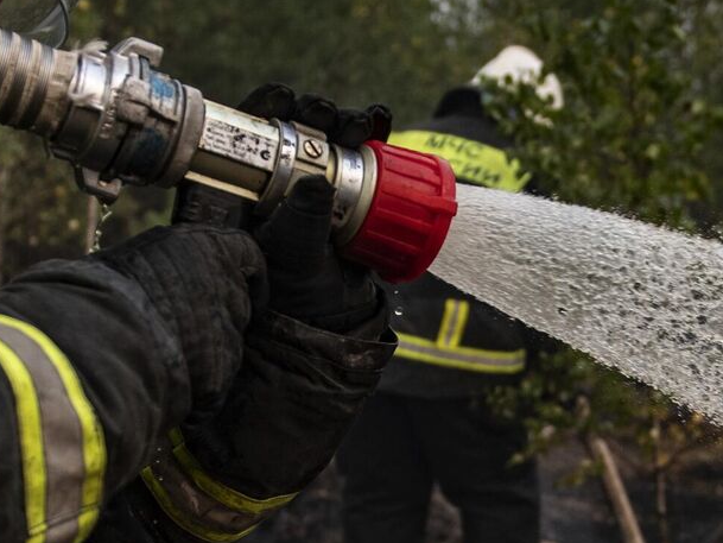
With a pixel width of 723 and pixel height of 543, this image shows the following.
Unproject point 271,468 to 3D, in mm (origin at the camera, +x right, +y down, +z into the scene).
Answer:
(-127, 285, 1865)

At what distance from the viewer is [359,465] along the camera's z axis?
5.31 m

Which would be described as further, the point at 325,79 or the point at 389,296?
the point at 325,79

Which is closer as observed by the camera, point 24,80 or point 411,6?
point 24,80

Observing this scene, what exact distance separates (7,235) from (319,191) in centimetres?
865

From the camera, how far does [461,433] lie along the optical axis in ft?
16.9

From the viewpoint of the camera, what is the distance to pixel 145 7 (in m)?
9.85

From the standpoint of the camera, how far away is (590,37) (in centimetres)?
456

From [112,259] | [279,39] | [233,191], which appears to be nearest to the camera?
[112,259]

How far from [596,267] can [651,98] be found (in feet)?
7.00

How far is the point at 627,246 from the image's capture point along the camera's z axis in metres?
2.78

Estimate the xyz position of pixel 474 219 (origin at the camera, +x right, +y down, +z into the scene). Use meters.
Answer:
(0.22, -0.10, 2.42)

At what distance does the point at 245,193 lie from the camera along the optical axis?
1808mm

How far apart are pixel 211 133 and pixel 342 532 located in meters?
4.76

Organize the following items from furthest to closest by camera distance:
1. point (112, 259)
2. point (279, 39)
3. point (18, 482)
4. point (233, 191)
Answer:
point (279, 39)
point (233, 191)
point (112, 259)
point (18, 482)

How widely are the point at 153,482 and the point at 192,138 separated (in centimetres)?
53

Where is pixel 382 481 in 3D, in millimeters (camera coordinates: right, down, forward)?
(96, 858, 5227)

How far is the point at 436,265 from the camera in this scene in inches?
91.7

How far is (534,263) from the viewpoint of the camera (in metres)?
2.52

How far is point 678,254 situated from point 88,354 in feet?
5.96

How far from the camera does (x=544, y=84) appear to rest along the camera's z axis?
4947 mm

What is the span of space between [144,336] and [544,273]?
4.24 ft

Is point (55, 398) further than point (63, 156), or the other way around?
point (63, 156)
